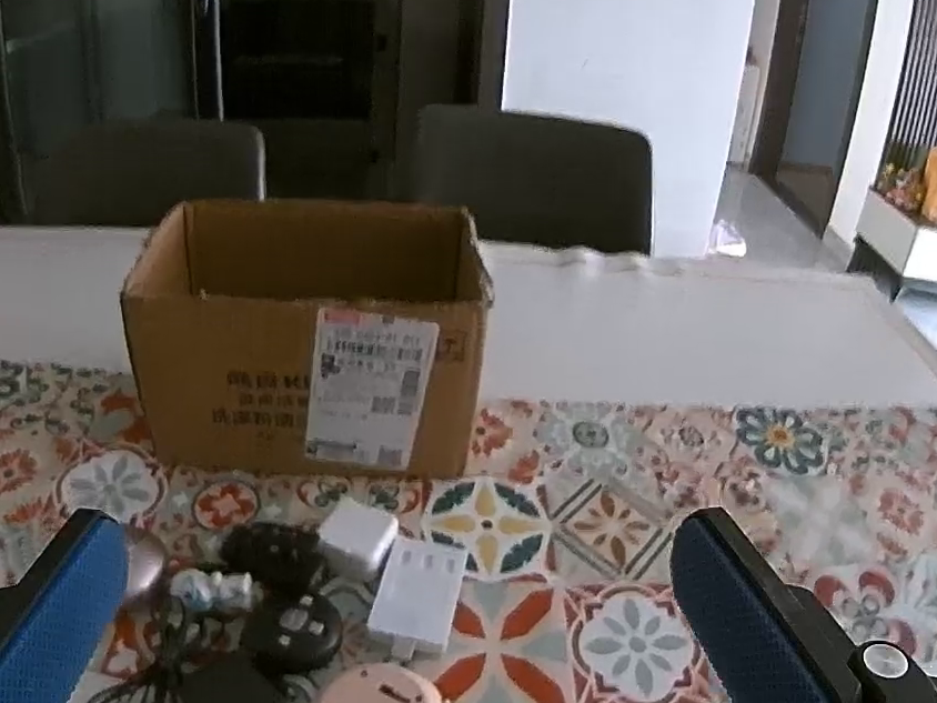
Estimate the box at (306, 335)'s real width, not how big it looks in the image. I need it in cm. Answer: 23.8 centimetres
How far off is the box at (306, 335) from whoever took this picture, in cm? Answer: 42.8 centimetres
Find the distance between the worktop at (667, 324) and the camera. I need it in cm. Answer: 70.8 centimetres
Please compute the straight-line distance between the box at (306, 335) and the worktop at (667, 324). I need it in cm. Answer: 44.9 centimetres
